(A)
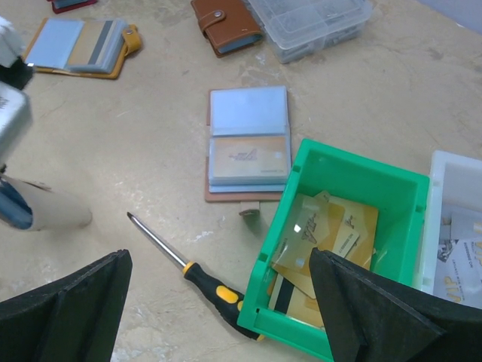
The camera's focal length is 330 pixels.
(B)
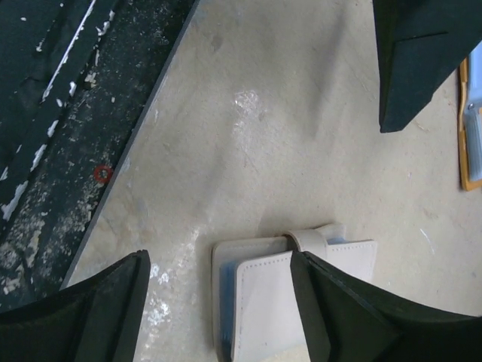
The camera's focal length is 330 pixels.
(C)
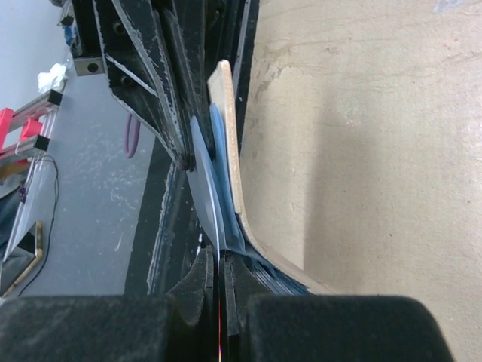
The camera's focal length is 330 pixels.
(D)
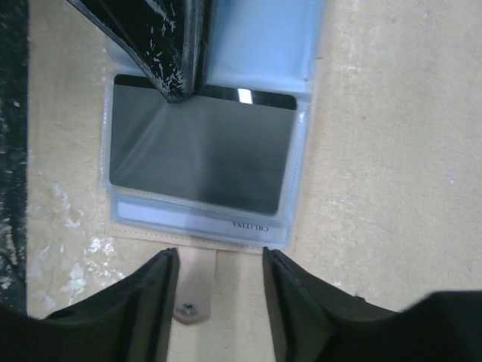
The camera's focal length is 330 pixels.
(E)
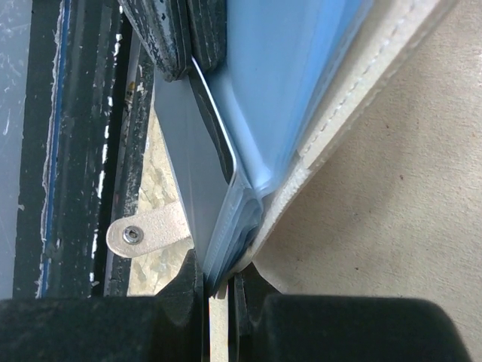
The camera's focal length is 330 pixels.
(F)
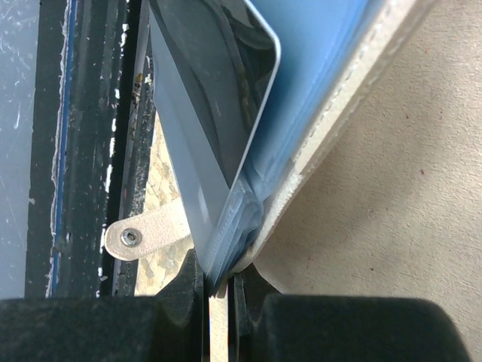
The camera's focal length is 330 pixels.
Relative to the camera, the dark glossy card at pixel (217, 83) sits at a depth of 8.5 cm.
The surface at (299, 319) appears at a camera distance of 3.3 cm.
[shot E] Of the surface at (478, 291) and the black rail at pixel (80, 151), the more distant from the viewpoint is the black rail at pixel (80, 151).
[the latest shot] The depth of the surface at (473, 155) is 10.6 cm.
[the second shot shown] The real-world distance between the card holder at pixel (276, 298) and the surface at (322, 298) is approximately 8.4 cm.
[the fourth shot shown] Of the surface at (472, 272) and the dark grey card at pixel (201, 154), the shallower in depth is the dark grey card at pixel (201, 154).
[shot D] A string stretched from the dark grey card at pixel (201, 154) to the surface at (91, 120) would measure 6.5 cm.
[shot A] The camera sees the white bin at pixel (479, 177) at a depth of 31.0 cm.
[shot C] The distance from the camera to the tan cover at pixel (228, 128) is 12.5 cm.
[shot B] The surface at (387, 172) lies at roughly 26.7 cm from the camera.
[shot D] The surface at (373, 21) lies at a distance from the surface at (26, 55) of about 19.0 cm.
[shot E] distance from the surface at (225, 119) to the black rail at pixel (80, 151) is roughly 18.3 cm
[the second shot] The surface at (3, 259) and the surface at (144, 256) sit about 8.0 cm from each other.
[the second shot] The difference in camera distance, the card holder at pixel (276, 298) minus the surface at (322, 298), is 7.9 cm.
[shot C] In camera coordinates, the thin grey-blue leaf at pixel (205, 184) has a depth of 14.0 cm.
